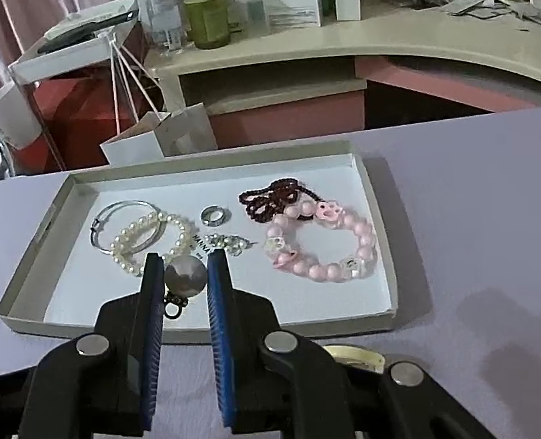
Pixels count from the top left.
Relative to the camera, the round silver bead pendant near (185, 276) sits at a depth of 5 in.
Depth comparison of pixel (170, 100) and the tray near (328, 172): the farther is pixel (170, 100).
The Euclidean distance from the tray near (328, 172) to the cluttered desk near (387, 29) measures 18 in.
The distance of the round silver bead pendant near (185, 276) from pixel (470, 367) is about 8 in.
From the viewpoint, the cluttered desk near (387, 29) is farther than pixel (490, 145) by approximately 12 in.
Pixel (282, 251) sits 12 in from the camera.
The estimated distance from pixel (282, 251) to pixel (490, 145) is 10 in.
